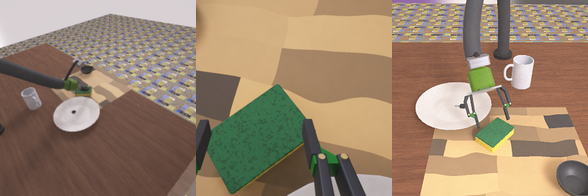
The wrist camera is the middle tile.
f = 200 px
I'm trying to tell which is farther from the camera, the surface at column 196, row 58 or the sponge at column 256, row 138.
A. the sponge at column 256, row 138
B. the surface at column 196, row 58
B
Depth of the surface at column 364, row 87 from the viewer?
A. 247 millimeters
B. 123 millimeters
A
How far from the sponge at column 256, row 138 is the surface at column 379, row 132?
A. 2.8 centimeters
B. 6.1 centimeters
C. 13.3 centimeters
C
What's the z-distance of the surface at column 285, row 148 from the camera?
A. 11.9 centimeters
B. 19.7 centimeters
B
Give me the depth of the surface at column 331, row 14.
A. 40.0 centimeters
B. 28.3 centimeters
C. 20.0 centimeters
B
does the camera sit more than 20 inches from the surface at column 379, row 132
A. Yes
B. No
B
